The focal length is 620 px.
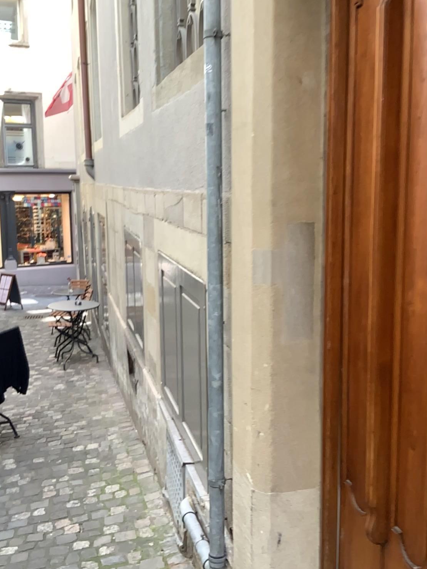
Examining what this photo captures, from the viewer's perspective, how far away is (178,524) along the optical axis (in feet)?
9.44

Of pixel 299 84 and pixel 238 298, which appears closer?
pixel 299 84

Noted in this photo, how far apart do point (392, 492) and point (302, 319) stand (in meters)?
0.52

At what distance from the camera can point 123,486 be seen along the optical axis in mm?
3650

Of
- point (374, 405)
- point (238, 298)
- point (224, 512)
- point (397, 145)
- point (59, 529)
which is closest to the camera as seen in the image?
point (397, 145)

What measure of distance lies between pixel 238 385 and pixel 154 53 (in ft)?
7.37

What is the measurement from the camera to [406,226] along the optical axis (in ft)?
4.69

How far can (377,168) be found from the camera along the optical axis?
147 cm

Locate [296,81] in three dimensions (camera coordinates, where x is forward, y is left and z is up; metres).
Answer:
(1.67, -0.23, 0.55)

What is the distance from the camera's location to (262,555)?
1.88m

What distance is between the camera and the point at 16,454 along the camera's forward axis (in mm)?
4366

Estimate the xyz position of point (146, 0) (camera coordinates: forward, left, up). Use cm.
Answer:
(353, 39, 164)

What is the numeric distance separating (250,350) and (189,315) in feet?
2.84

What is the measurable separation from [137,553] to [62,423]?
2255 millimetres

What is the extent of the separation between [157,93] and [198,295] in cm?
139

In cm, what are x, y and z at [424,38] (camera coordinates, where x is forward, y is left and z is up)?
(133, -46, 54)

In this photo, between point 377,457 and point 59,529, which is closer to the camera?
point 377,457

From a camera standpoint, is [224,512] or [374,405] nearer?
[374,405]

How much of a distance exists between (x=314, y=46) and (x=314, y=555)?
4.94ft

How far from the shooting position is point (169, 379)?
3.19 meters

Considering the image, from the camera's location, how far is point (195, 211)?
2396 mm

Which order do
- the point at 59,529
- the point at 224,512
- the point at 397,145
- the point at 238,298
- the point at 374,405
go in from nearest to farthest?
1. the point at 397,145
2. the point at 374,405
3. the point at 238,298
4. the point at 224,512
5. the point at 59,529

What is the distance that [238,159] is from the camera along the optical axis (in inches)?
70.8
